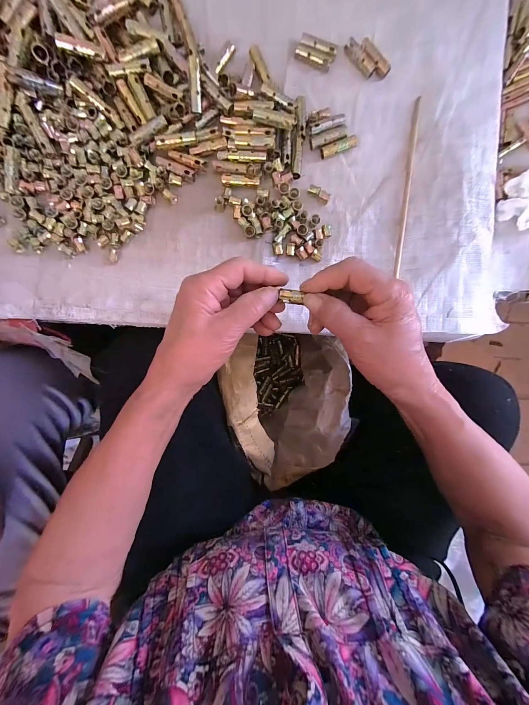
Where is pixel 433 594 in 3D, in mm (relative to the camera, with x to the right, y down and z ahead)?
(154, 221, 243)

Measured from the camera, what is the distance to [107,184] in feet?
0.909

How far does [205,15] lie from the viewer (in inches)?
11.24

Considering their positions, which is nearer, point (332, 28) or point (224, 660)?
point (224, 660)

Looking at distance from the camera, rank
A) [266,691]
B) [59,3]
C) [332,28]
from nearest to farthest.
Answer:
[266,691] < [59,3] < [332,28]

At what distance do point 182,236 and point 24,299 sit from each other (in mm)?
173

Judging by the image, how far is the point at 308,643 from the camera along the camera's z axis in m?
0.188

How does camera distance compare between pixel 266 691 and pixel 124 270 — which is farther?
pixel 124 270

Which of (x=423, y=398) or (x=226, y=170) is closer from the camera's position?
(x=423, y=398)

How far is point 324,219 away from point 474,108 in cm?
20.0

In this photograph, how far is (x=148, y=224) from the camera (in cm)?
28.7

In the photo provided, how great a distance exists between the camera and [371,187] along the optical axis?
0.299 metres

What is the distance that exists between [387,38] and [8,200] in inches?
17.26

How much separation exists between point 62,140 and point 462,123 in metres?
0.422

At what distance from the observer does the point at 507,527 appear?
0.822 feet

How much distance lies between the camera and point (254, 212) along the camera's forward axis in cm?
28.8

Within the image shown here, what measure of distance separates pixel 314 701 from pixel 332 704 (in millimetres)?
23

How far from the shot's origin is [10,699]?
6.40 inches

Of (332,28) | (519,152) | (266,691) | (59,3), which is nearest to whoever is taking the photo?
(266,691)

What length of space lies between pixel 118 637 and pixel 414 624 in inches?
8.69

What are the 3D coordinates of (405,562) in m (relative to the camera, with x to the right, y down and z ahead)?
(0.139, 0.207, 0.263)

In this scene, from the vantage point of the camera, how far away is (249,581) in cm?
22.6

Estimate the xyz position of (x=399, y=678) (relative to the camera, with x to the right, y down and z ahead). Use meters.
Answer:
(0.087, 0.211, 0.173)
